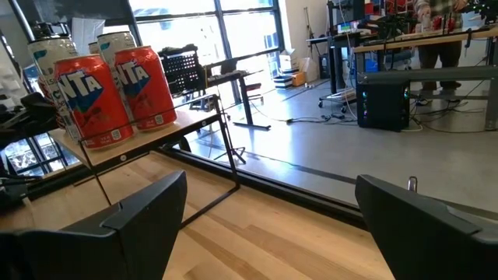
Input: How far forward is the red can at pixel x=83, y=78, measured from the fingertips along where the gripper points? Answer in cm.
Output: Around 22.3 cm to go.
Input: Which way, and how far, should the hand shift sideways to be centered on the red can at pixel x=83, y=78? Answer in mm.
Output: About 223 mm to the left.
